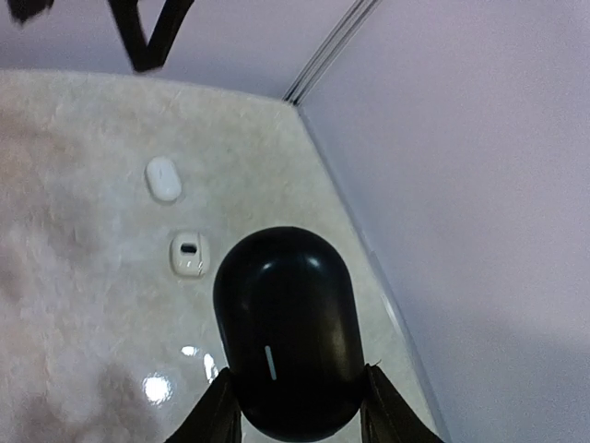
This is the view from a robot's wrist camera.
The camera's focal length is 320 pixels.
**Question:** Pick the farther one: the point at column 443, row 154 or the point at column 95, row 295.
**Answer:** point at column 443, row 154

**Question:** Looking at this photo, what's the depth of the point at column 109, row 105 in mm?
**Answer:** 407

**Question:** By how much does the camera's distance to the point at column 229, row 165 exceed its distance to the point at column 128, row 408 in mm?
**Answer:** 244

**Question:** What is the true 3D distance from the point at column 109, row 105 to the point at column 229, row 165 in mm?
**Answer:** 220

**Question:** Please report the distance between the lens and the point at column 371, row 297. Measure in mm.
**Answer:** 491

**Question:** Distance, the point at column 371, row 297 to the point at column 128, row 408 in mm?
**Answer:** 386

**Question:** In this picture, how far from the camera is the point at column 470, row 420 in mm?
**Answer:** 402

